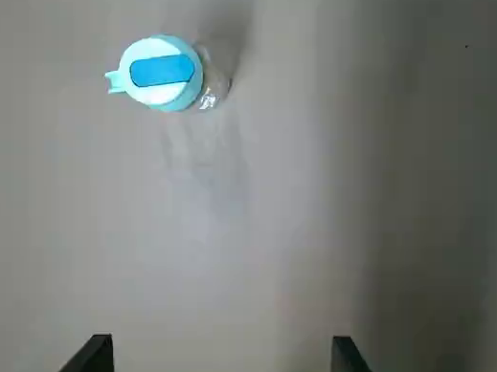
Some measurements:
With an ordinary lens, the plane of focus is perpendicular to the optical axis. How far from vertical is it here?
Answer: 76°
